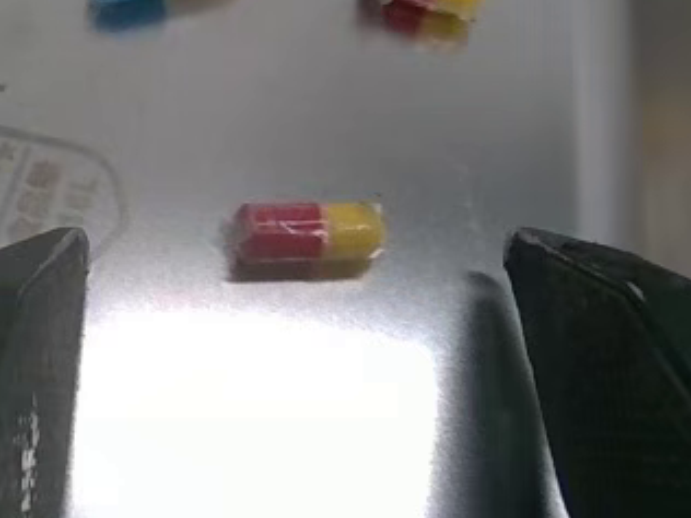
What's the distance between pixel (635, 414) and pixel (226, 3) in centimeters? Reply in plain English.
approx 7.9cm
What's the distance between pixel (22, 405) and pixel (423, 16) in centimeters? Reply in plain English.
approx 8.3cm
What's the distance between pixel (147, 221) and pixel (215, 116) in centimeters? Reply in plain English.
approx 1.9cm
